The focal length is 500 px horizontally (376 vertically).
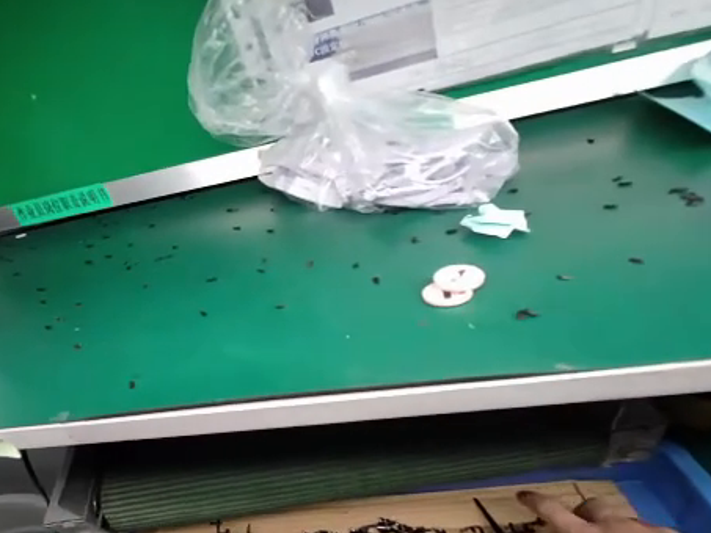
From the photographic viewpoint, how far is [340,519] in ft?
1.514

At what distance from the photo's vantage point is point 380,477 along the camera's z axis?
1.300ft

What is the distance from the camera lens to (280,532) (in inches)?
17.87

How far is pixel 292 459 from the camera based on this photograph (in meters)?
0.384

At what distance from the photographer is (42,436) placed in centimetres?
16.7

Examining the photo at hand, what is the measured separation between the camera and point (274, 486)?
390mm

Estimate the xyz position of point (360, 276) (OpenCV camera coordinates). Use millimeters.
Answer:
(1, 7, 237)

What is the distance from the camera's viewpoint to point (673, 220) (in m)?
0.240

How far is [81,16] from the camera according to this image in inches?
19.44

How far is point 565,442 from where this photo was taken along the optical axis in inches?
16.31

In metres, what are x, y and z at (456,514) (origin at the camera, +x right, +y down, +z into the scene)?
(0.098, 0.319, 0.466)
